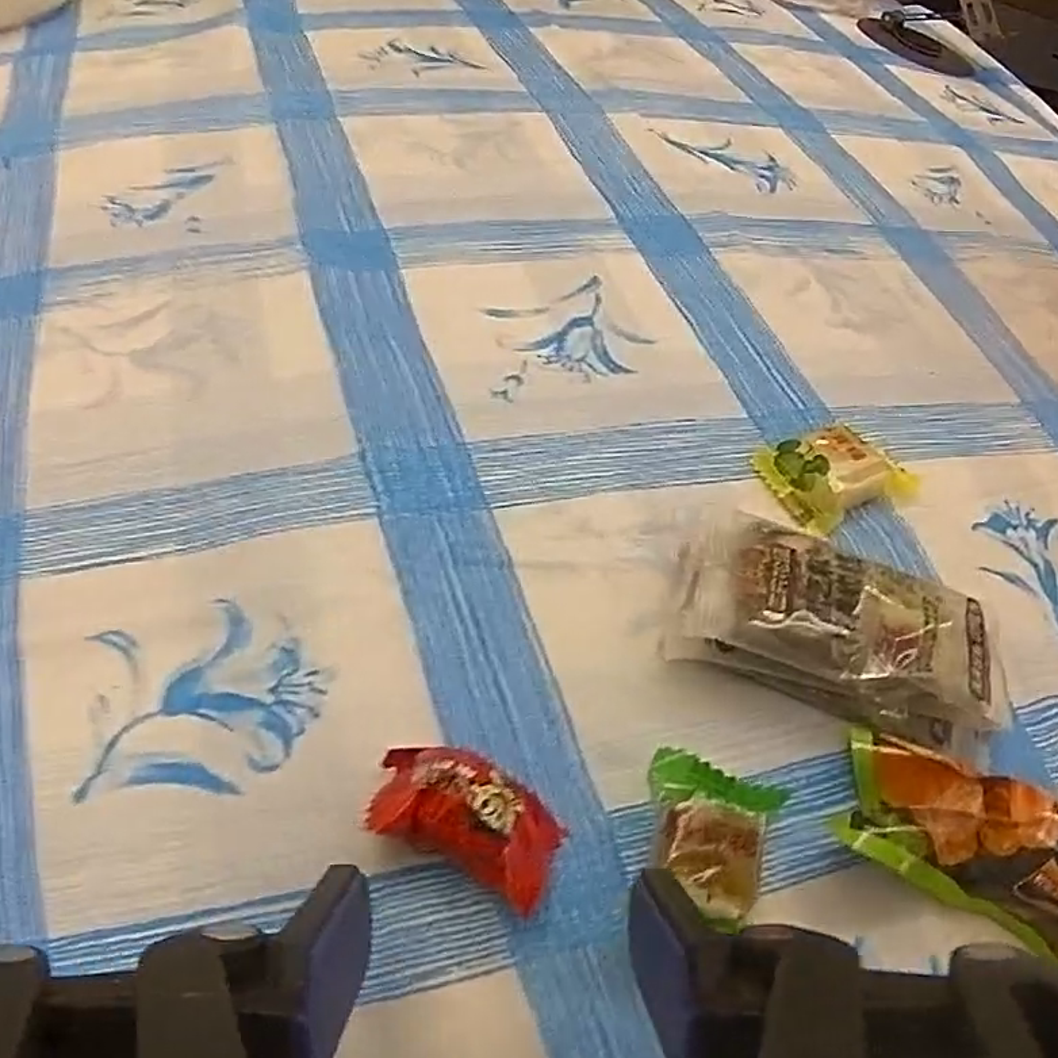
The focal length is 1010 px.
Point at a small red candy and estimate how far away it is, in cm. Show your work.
Position in the image: (466, 820)
Edge pixels: (445, 861), (497, 766)
Span in pixels = sqrt((497 - 445)^2 + (861 - 766)^2) = 108 px
True span ≈ 2.1 cm
Depth = focal length * true span / span in pixels = 1010 * 2.1 / 108 = 19.6 cm
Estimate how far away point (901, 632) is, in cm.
22.2
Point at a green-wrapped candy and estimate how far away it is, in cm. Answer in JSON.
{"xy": [712, 835], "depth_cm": 19.3}
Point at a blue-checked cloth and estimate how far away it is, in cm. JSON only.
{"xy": [209, 437], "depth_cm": 25.5}
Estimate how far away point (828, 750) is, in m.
0.225
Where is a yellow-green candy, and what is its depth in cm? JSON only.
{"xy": [832, 468], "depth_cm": 26.7}
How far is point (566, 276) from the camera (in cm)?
31.8
